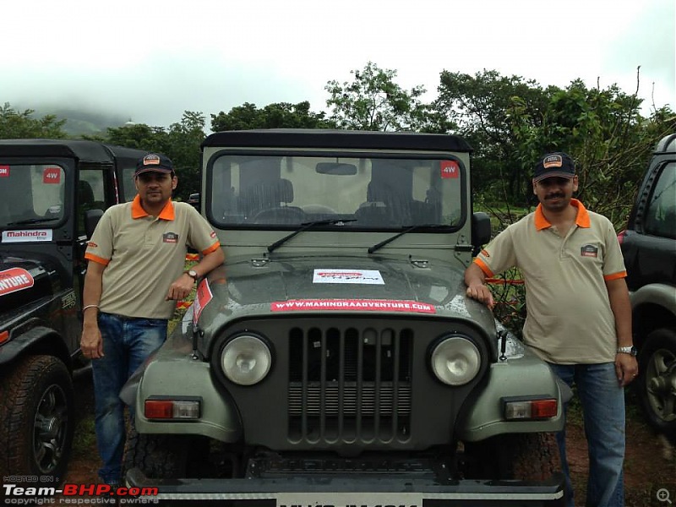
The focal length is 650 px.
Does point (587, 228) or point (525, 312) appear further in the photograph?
point (525, 312)

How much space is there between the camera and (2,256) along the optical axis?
426 cm

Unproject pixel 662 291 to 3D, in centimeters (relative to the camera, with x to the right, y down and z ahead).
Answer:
(209, 24, 416)

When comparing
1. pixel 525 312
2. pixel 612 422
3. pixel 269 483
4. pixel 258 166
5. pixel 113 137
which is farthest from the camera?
pixel 113 137

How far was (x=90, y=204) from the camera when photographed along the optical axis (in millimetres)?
4852

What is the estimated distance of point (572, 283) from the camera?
293 cm

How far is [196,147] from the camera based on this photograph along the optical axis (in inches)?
1150

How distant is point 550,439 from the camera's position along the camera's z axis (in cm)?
261

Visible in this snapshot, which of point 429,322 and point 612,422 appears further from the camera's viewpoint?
point 612,422

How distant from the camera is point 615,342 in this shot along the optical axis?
298 cm

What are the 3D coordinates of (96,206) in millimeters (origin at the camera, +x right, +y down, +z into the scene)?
(-1863, -362, 5004)

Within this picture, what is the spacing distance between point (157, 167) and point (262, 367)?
1.44 metres

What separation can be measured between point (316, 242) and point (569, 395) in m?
1.63

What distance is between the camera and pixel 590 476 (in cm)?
310

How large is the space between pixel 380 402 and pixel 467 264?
4.81ft

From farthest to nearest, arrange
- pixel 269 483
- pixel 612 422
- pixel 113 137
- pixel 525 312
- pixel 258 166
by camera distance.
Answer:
pixel 113 137, pixel 525 312, pixel 258 166, pixel 612 422, pixel 269 483

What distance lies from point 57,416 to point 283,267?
1746 mm

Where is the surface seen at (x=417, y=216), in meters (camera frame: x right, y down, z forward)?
(0.46, -0.21, 3.73)

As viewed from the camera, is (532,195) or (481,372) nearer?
(481,372)

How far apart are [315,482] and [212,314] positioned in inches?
30.3

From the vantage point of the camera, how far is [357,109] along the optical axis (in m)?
27.6

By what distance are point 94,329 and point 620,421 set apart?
101 inches

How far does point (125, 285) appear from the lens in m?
3.35
